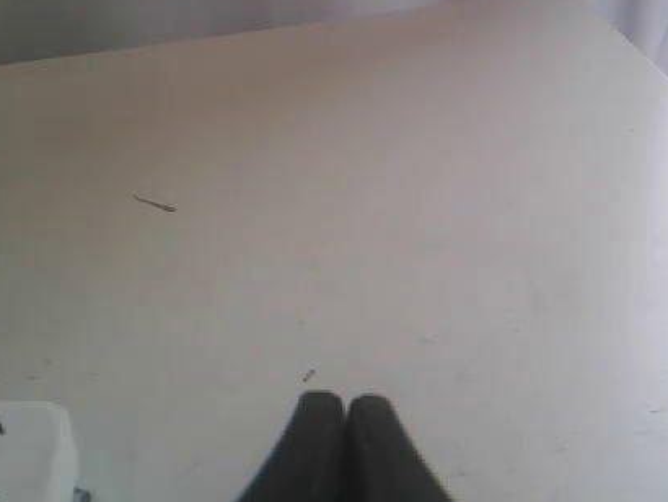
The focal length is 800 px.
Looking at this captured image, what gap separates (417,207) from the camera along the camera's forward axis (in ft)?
1.501

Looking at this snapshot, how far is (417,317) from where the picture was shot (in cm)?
38.8

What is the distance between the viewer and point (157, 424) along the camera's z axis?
354 mm

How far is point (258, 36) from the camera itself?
0.672 m

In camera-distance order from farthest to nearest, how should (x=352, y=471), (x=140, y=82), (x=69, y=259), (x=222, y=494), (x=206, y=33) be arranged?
(x=206, y=33) → (x=140, y=82) → (x=69, y=259) → (x=222, y=494) → (x=352, y=471)

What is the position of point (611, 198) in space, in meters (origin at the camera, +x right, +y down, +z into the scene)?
(0.155, -0.030, 0.445)

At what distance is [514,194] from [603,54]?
0.193m

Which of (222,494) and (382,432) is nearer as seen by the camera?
(382,432)

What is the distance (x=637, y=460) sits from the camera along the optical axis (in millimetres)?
314

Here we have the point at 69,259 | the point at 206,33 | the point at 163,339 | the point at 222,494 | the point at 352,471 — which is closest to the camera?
the point at 352,471

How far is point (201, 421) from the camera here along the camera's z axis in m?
0.352

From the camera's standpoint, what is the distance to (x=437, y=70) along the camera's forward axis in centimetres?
58.9

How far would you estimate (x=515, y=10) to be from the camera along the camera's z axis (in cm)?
66.2

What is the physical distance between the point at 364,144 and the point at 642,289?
205 mm

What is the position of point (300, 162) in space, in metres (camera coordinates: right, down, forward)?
(-0.021, -0.057, 0.510)

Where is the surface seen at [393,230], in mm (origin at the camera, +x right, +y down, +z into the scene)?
(33, -11, 444)

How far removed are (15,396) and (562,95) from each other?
1.266 feet

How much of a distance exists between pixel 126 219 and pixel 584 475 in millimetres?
296

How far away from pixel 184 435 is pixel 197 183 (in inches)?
7.77

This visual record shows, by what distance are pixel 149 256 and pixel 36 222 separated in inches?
3.41

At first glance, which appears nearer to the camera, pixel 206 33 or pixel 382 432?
pixel 382 432

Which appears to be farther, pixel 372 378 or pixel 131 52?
pixel 131 52

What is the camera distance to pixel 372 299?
40.2 cm
